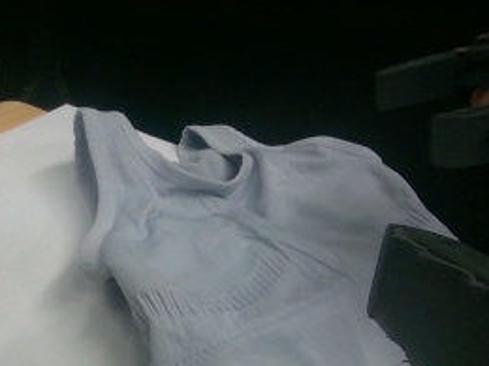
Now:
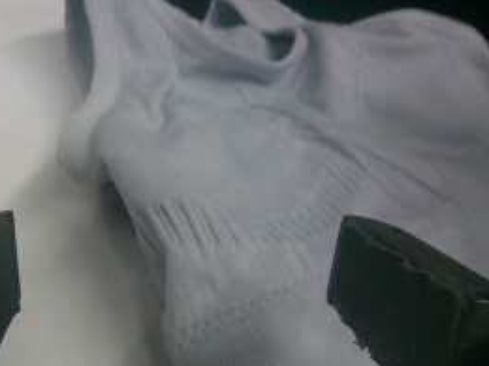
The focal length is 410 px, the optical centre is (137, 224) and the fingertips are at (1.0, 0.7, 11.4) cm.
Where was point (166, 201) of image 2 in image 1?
[148, 290]
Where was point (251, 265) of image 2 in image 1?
[202, 327]
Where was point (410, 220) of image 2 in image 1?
[317, 292]
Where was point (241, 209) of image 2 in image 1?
[199, 291]
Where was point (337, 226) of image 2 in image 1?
[265, 299]
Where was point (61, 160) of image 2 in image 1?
[80, 266]
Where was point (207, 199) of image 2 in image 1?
[175, 287]
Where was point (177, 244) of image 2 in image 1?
[156, 317]
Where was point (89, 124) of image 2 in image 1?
[98, 241]
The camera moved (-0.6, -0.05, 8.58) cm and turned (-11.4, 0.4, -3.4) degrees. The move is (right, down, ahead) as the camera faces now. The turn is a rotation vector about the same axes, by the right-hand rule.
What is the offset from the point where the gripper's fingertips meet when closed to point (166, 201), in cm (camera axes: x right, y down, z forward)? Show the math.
Same point in image 1: (148, 290)
Lens distortion: small
With the camera's turn undone = (148, 290) rotated by (11.4, -0.4, 3.4) degrees = (144, 208)
Shift in x = 144 − 166 = -22 px
Pixels from centre = 144 − 137 = 7 px
Depth = (focal length × move right − pixels from centre × move ahead) / shift = (410 × (-0.6) − 7 × 8.58) / (-22) = (-246 − 60.06) / (-22) = -306.06 / (-22) = 13.9 cm
Right of the camera = (x − centre x) × depth / focal length = (166 − 137) × 13.9 / 410 = 1.0 cm
Down from the camera = (y − centre y) × depth / focal length = (201 − 224) × 13.9 / 410 = -0.8 cm
Offset = (right, down, depth) − fingertips = (1.0, -0.8, 13.9) − (1.0, 0.7, 11.4) = (0.0, -1.5, 2.5) cm
Would the fingertips close on that exact spot? no
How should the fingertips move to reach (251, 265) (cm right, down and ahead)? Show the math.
Same point in image 1: (202, 327)
Lens distortion: small
With the camera's turn undone = (202, 327) rotated by (11.4, -0.4, 3.4) degrees = (194, 247)
Shift in x = 194 − 251 = -57 px
Pixels from centre = 194 − 137 = 57 px
Depth = (focal length × move right − pixels from centre × move ahead) / shift = (410 × (-0.6) − 57 × 8.58) / (-57) = (-246 − 489.06) / (-57) = -735.06 / (-57) = 12.9 cm
Right of the camera = (x − centre x) × depth / focal length = (251 − 137) × 12.9 / 410 = 3.6 cm
Down from the camera = (y − centre y) × depth / focal length = (265 − 224) × 12.9 / 410 = 1.3 cm
Offset = (right, down, depth) − fingertips = (3.6, 1.3, 12.9) − (1.0, 0.7, 11.4) = (2.6, 0.6, 1.5) cm
Would the fingertips close on that exact spot? maybe
